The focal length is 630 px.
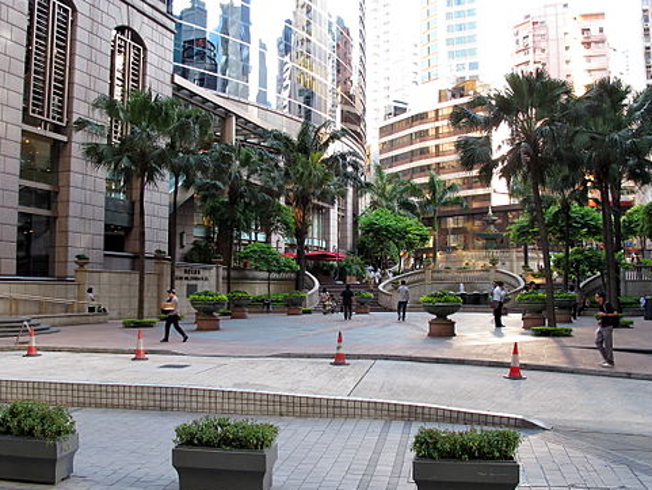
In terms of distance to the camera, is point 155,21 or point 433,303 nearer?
point 433,303

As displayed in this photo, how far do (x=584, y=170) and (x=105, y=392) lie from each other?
2451 centimetres

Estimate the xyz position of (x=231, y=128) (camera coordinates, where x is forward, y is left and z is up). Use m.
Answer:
(51.13, 7.74, 9.51)

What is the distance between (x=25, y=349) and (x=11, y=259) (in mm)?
15006

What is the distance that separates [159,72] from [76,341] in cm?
2561

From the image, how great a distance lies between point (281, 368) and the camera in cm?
1283

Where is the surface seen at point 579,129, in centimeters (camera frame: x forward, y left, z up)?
(2281, -924, 420)

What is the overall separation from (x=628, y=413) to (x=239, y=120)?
47.3 m

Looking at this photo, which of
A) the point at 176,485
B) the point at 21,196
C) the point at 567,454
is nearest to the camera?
the point at 176,485

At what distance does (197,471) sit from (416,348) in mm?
11636

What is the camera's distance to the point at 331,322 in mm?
28278

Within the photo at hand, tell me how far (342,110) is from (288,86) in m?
15.0

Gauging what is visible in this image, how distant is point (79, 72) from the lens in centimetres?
3387

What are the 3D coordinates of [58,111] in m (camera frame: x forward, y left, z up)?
(33.19, 14.13, 7.03)

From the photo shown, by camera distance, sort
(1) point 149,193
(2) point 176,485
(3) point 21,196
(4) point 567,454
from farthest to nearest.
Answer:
(1) point 149,193
(3) point 21,196
(4) point 567,454
(2) point 176,485

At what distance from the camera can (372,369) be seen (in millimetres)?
12782

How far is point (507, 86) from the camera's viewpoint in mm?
22591

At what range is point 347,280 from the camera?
5155 centimetres

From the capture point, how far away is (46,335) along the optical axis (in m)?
22.0

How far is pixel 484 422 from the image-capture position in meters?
8.33

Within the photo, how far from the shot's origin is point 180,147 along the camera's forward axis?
2775cm

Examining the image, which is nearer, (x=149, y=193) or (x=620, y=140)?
(x=620, y=140)

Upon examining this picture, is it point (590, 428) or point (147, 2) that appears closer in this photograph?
point (590, 428)
